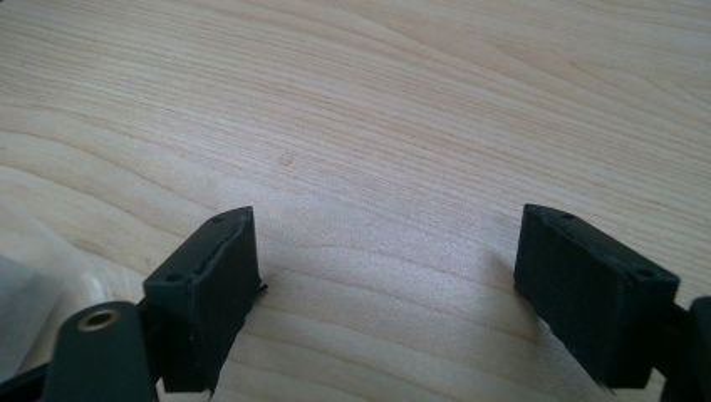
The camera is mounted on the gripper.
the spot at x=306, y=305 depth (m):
0.100
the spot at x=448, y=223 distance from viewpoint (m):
0.112
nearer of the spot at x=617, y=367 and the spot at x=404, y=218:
spot at x=617, y=367
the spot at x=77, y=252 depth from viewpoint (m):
0.108
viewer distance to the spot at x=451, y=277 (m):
0.103
